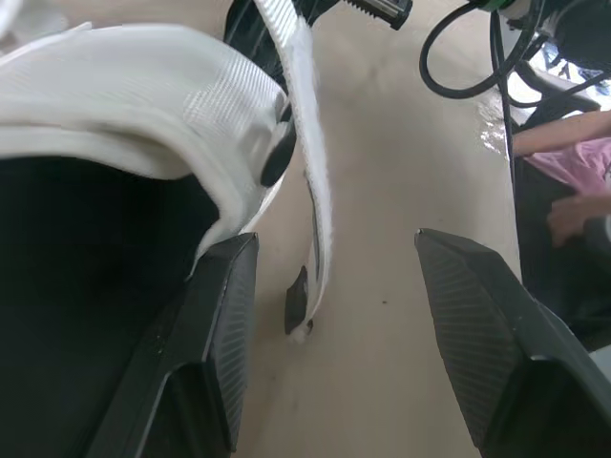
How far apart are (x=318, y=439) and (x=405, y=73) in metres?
0.277

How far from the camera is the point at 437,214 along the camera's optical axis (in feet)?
0.673

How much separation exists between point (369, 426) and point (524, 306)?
3.02 inches

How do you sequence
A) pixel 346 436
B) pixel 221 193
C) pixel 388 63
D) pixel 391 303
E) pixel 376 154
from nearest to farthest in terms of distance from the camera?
1. pixel 221 193
2. pixel 346 436
3. pixel 391 303
4. pixel 376 154
5. pixel 388 63

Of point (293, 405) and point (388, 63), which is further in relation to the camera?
point (388, 63)

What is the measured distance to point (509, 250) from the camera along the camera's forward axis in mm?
210

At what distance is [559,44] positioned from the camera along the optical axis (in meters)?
0.250

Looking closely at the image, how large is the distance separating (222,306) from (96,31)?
92mm

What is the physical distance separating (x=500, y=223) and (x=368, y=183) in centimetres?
8.9

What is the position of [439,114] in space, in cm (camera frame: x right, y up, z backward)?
(9.9, 8.5, -28.1)

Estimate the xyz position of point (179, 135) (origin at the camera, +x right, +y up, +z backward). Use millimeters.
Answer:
(-27, 19, -79)

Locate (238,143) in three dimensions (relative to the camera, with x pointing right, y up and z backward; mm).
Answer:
(-17, 21, -94)

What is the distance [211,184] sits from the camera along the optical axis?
0.084 meters

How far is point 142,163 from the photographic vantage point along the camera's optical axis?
80 millimetres

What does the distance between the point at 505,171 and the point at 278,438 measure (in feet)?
0.788

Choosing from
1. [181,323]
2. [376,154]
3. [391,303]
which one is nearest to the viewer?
[181,323]

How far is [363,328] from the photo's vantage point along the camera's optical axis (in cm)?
14.1

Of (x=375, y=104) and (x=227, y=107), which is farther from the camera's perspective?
(x=375, y=104)

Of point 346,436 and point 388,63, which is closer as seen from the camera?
point 346,436

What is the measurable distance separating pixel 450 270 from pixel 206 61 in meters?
0.086

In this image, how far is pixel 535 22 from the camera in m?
0.216

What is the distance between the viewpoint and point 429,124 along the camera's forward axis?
26.5cm

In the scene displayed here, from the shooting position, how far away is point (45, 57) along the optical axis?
0.295ft
